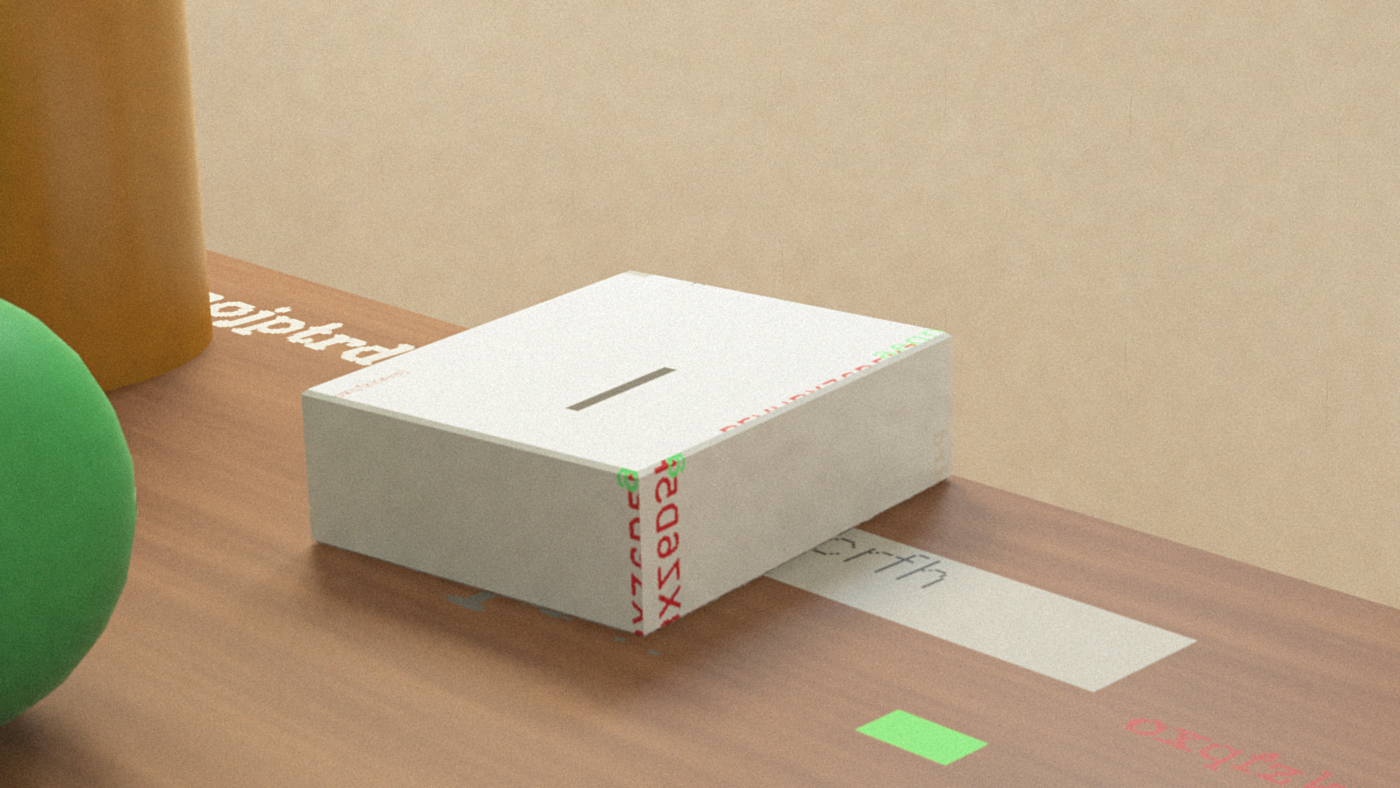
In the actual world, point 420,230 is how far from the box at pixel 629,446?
0.584 m

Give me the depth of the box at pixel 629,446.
0.440 m

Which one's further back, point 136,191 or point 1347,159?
Point 1347,159

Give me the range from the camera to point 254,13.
1.054 m

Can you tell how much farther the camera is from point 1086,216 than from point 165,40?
0.239 m

